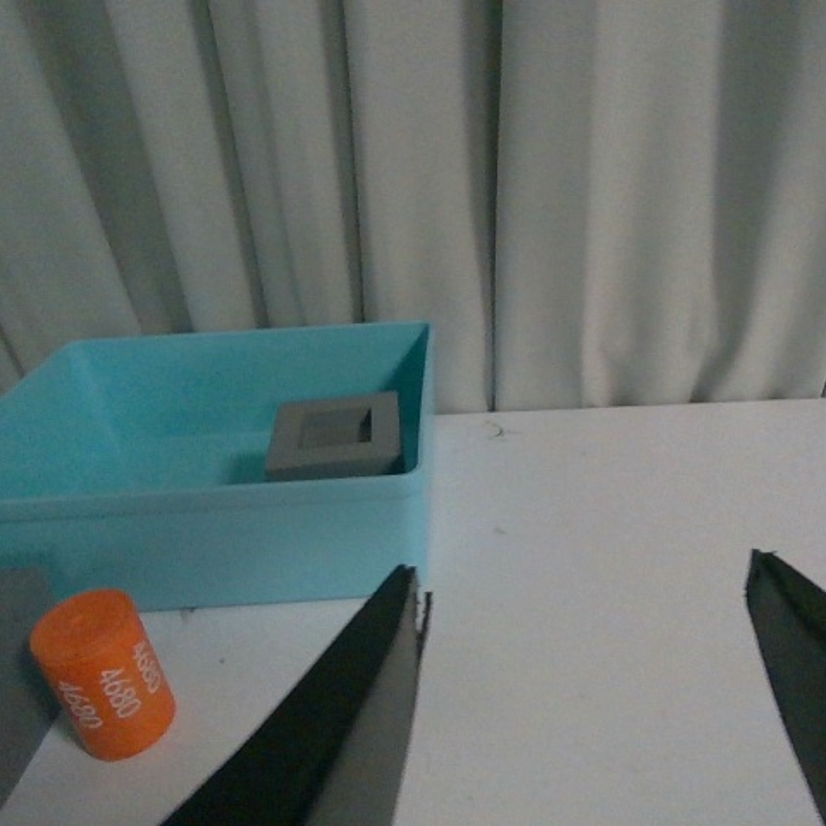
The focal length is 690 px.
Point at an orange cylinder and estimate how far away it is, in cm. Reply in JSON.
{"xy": [90, 646], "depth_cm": 32.5}
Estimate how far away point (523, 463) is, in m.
0.59
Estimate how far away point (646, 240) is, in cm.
58.0
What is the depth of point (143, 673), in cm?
34.9
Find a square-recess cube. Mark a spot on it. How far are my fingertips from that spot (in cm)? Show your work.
Where the fingertips would meet: at (552, 575), depth ≈ 10.0 cm
Square-recess cube: at (322, 437), depth ≈ 48.6 cm
Ahead = object depth − fingertip depth = 48.6 − 10.0 = 38.6 cm
Right of the fingertips ≈ -13.2 cm
Down from the fingertips ≈ -1.1 cm
Distance = √(ahead² + right² + down²) = √(38.6² + (-13.2)² + (-1.1)²) = 40.8 cm
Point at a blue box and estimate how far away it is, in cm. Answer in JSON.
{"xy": [112, 472], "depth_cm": 59.5}
